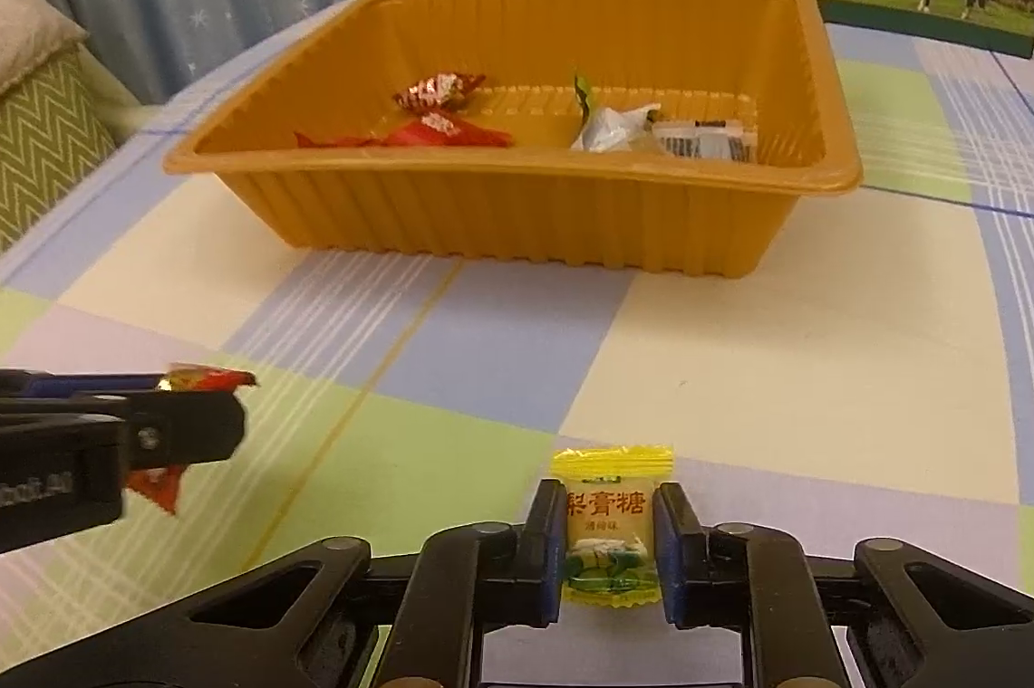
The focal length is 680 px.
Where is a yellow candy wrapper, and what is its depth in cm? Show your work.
Pixel: (613, 480)
Endpoints: (612, 447), (612, 606)
Size in the image = 606 - 447 = 159 px
True size ~ 3.7 cm
Distance = focal length * true size / size in the image = 680 * 3.7 / 159 = 15.8 cm
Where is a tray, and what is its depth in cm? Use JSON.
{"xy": [709, 47], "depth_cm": 35.8}
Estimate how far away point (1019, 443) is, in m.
0.197
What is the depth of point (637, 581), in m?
0.136
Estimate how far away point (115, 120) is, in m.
0.938
